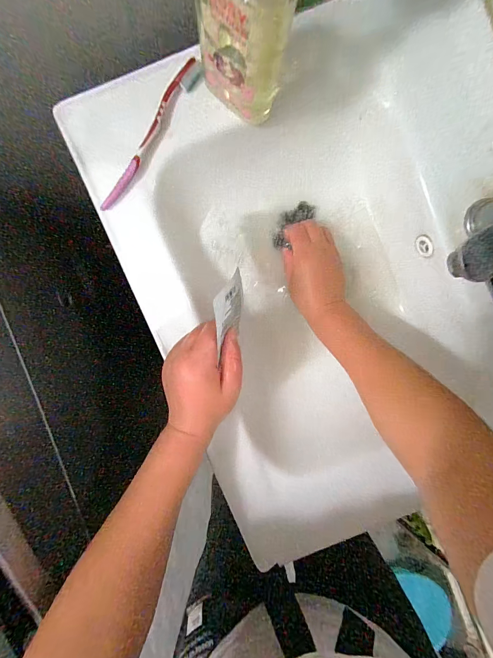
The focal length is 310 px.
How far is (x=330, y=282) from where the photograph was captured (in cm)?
40.6

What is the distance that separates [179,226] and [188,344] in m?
0.166

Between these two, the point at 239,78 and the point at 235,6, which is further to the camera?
the point at 239,78

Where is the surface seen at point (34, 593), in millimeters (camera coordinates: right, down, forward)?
(-189, 235, 279)

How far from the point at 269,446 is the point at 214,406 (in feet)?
0.399

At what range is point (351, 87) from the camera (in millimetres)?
381

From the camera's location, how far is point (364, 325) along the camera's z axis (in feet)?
1.254

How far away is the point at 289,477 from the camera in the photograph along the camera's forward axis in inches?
15.17

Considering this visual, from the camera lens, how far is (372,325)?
508 mm

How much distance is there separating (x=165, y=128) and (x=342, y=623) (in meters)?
0.552

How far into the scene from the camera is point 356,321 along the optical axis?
389mm

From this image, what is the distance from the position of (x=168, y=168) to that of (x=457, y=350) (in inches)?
17.13

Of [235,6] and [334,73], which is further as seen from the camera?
[334,73]

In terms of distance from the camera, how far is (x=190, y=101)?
35.1 cm

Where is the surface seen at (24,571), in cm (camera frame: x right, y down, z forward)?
(-19.6, 21.4, 27.6)

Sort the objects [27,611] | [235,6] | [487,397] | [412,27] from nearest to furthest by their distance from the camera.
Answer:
[235,6]
[27,611]
[412,27]
[487,397]

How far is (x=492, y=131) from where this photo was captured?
0.354m

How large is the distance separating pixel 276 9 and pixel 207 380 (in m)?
0.303

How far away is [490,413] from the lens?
408 mm

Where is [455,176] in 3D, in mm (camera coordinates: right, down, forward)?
(248, -180, 372)

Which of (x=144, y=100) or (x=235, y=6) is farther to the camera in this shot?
(x=144, y=100)

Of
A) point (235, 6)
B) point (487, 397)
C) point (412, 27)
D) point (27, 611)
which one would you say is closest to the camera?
point (235, 6)

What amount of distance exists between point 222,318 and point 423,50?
37.7 centimetres
